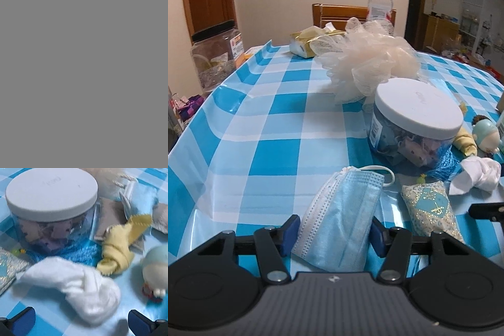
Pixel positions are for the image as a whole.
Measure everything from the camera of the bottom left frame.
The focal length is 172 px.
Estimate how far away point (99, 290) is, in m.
0.148
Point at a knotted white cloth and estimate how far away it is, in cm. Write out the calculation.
Location: (85, 288)
Edges: (36, 263), (116, 310)
Span in pixels = sqrt((116 - 36)^2 + (310 - 263)^2) = 93 px
Real span ≈ 8.1 cm
Depth = focal length * real span / span in pixels = 172 * 8.1 / 93 = 15.0 cm
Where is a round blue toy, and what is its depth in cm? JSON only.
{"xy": [161, 267], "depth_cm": 15.5}
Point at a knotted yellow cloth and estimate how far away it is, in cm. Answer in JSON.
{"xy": [119, 249], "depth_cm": 17.8}
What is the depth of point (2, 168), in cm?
31.5
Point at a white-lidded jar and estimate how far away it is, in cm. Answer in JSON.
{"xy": [51, 205], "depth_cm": 14.1}
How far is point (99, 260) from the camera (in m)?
0.197
